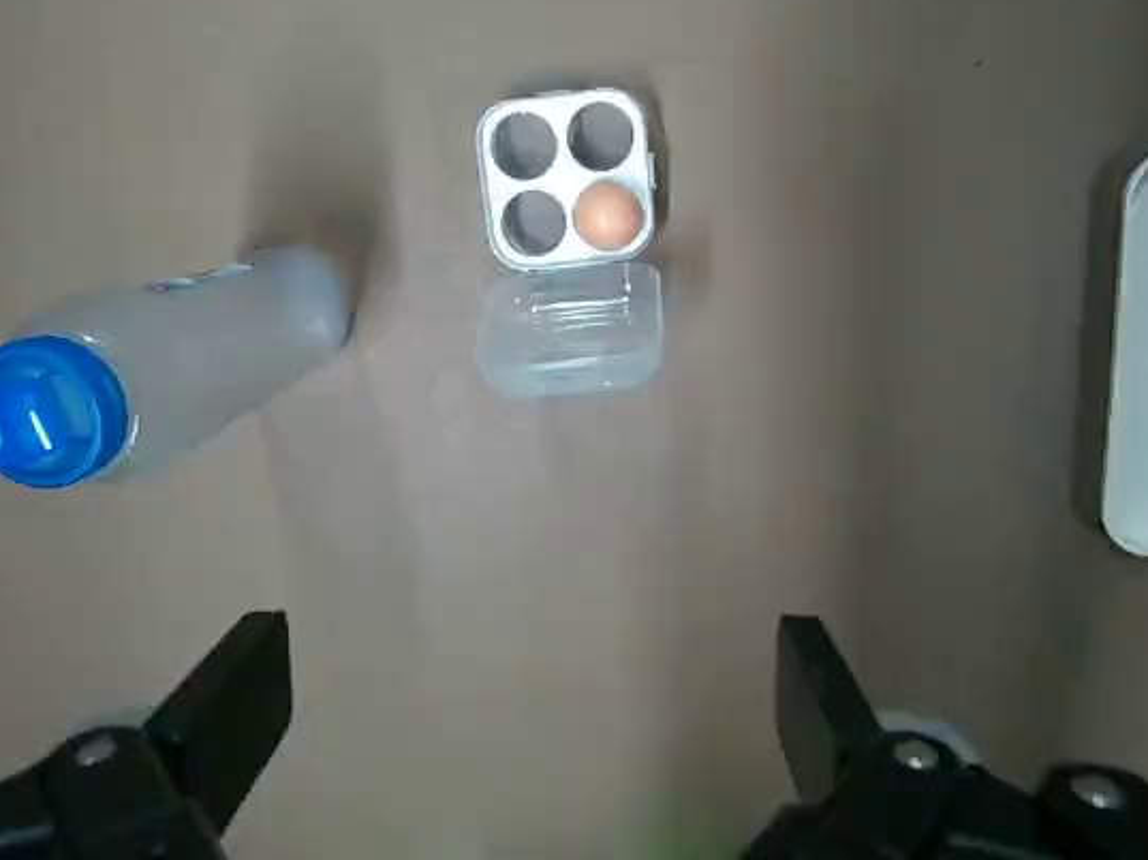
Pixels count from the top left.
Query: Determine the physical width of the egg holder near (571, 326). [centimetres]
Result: 10.0 cm
